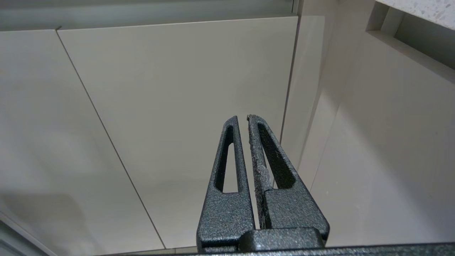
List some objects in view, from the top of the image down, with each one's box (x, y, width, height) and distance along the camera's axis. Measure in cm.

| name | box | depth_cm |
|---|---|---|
| white cabinet | [58, 16, 240, 231] | 37.1 |
| white cabinet | [0, 30, 163, 225] | 48.7 |
| white cabinet | [311, 32, 144, 214] | 24.9 |

